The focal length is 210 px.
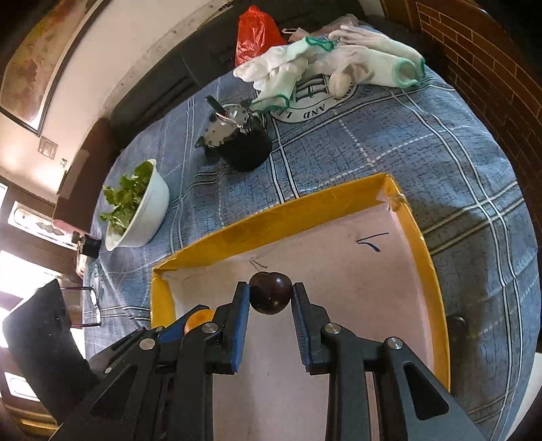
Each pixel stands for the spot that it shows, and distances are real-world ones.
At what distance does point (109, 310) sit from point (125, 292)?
0.139m

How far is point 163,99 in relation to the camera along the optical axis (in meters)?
1.055

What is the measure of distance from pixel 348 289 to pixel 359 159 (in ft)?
0.351

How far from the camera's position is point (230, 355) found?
69 mm

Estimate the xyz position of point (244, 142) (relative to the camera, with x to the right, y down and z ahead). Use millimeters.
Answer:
(-24, -91, 194)

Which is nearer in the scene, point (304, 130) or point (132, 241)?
point (304, 130)

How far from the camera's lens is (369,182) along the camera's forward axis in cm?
11.1

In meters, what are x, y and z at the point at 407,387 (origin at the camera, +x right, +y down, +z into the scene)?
(0.045, 0.049, 0.042)

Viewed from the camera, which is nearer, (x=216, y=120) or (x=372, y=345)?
(x=372, y=345)

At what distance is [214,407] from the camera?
6.04 inches

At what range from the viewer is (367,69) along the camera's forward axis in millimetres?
158

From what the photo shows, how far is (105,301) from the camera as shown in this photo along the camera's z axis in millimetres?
336

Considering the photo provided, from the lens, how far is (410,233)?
96 millimetres

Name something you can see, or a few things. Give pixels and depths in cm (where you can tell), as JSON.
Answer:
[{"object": "dark plum", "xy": [270, 296], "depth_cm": 11.6}, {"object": "orange", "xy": [198, 319]}]

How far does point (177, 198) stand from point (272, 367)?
0.242m

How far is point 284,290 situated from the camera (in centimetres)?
11.7

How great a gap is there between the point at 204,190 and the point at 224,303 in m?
0.139

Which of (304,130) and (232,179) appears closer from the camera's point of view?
(304,130)
